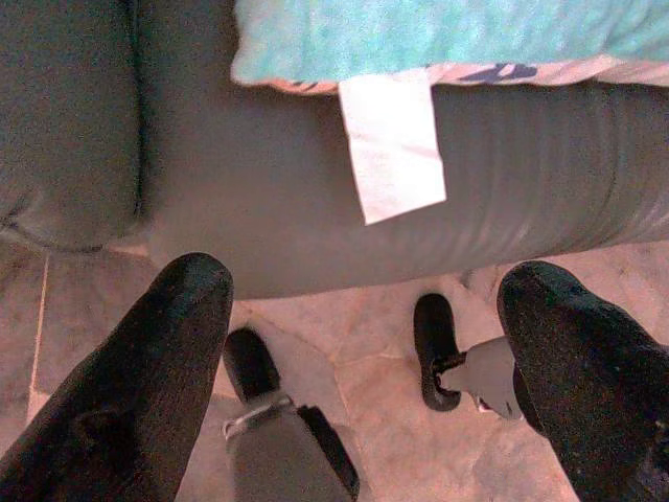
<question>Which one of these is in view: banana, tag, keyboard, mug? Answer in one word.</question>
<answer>Tag</answer>
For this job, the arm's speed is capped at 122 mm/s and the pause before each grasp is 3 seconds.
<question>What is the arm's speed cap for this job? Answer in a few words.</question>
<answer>122 mm/s</answer>
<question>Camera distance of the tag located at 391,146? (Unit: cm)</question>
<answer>I'd say 19.8 centimeters.</answer>
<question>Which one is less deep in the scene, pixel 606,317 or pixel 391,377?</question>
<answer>Pixel 606,317 is closer.</answer>
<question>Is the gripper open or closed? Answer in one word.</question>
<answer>Open</answer>
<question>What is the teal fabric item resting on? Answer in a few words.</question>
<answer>A grey padded seat</answer>
